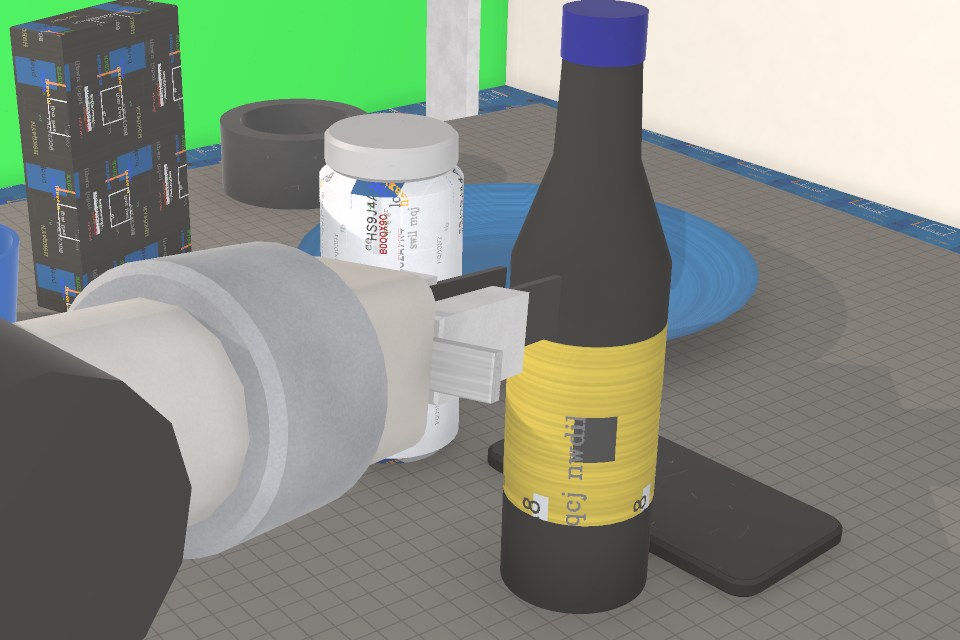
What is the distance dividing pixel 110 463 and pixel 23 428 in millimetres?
22

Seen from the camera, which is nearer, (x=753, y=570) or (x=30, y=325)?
(x=30, y=325)

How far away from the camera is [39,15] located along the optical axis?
344.4 cm

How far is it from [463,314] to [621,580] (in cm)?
19.3

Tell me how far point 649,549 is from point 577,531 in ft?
0.216

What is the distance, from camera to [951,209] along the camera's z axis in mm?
3422

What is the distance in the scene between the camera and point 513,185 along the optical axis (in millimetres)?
994

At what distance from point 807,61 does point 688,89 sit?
0.395 m

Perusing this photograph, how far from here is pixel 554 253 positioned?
537mm

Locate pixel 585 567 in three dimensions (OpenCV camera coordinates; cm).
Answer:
(4.1, 9.5, 58.1)

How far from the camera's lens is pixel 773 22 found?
3672mm

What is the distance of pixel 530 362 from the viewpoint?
1.823ft

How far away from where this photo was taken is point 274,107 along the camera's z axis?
1.068m

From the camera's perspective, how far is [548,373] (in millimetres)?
552

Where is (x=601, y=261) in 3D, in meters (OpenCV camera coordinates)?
(0.043, -0.021, 0.533)

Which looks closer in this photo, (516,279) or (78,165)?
(516,279)

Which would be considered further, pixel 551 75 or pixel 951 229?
pixel 551 75
